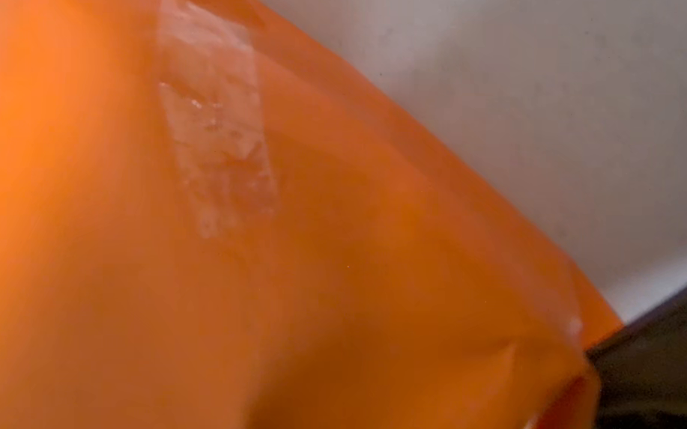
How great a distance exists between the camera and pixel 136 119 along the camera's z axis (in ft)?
0.363

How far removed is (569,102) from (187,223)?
0.314ft

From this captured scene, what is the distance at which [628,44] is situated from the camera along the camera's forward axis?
0.380 feet

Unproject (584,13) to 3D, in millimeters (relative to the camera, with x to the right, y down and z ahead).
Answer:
(60, -47, 119)

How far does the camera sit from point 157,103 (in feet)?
0.358

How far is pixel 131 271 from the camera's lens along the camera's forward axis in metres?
0.114

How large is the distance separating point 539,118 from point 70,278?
0.396ft

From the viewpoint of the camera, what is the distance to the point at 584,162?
124 millimetres

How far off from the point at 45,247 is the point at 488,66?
4.70 inches

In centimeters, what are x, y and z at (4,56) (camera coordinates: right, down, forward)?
(-8.4, -3.7, 12.7)

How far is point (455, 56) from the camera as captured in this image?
13.5 cm

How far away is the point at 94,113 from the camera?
115 mm

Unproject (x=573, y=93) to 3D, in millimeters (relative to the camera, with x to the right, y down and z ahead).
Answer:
(58, -29, 123)

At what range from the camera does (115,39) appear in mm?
112

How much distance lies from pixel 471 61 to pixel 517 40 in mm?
13

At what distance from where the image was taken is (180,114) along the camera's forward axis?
0.353 ft
